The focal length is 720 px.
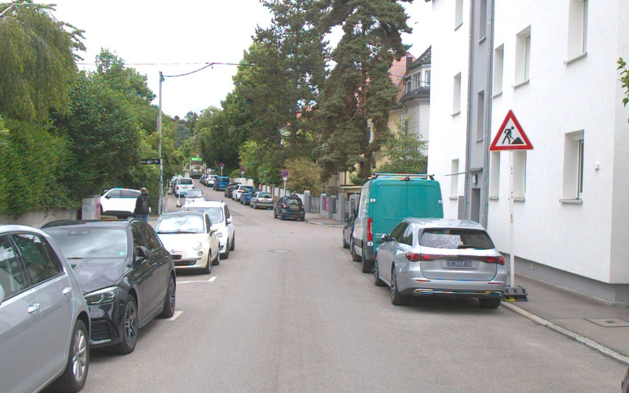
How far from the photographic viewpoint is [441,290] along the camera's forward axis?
11.7 meters

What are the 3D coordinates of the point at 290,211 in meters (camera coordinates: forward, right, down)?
(48.65, -1.64, 0.96)

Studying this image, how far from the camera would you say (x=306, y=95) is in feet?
214

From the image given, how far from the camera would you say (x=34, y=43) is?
18.8 metres

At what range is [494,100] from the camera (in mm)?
20096

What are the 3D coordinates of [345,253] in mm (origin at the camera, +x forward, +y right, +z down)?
(24714, 1056, 1867)

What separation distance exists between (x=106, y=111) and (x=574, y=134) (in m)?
14.3

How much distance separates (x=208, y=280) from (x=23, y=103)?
6387 millimetres

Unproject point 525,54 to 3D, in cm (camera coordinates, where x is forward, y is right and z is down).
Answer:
(1819, 533, -340)

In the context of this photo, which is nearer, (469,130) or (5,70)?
(5,70)

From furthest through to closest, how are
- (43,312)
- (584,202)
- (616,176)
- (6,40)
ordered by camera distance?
(6,40)
(584,202)
(616,176)
(43,312)

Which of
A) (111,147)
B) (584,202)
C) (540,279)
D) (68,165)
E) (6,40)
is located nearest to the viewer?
(584,202)

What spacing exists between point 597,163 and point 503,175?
583cm

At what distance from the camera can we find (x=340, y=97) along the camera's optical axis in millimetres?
46924

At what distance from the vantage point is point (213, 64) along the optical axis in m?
36.7

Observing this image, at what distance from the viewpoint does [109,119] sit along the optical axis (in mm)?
22755

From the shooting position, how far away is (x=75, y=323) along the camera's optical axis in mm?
5927

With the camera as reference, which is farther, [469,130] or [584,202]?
[469,130]

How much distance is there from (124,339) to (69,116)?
15.5 metres

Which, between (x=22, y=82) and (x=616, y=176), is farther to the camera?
(x=22, y=82)

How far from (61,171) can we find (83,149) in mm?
1340

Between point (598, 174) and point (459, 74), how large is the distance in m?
12.0

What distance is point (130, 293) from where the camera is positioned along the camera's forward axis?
8137 millimetres
